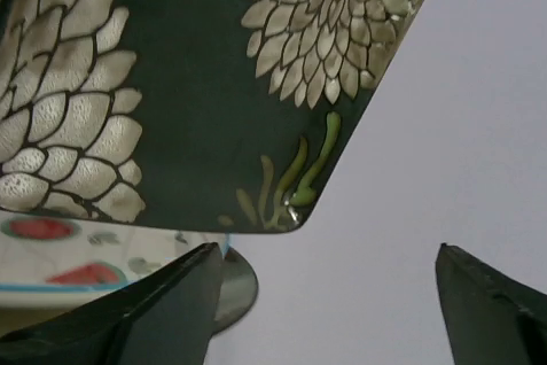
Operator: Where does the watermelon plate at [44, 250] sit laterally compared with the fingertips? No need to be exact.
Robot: It's 14 cm to the left.
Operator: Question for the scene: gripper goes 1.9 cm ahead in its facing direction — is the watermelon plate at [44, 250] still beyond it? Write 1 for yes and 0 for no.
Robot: 1
